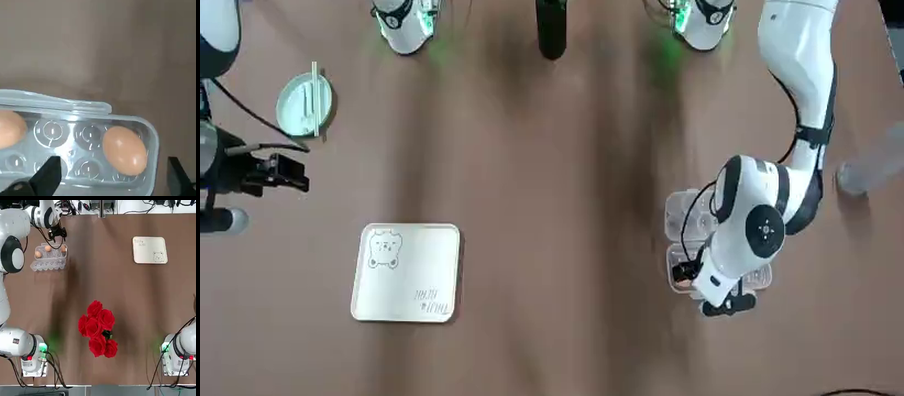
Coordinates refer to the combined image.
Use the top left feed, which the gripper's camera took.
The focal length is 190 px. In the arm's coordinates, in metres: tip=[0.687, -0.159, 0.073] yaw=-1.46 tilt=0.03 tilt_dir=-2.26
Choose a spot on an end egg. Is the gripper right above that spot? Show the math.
End egg: at (124, 150)
Where the gripper would land: (116, 142)
Offset right in the image ≈ 0.008 m
Offset up in the image ≈ -0.008 m
Image right, in the arm's axes = (cos(yaw), sin(yaw)) = (cos(-1.46), sin(-1.46)) = (0.111, -0.994)
Image up, in the arm's axes = (-sin(yaw), cos(yaw)) = (0.994, 0.111)
Move = offset right × image right + offset up × image up = 0.008 × (0.111, -0.994) + (-0.008) × (0.994, 0.111) = (-0.007, -0.009) m
Target = tip + move = (0.687, -0.159) + (-0.007, -0.009) = (0.680, -0.168) m
Distance to move = √((-0.007)² + (-0.009)²) = 0.011 m
Lined up (within 0.02 m)? 0.011 < 0.02, so yes
